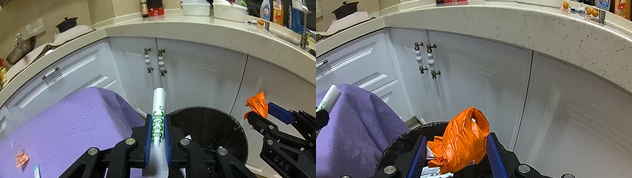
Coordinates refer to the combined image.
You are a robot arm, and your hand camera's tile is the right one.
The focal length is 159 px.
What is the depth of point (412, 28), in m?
0.519
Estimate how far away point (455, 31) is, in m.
0.321
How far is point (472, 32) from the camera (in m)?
0.285
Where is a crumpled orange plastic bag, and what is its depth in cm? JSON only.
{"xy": [463, 140], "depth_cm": 11.3}
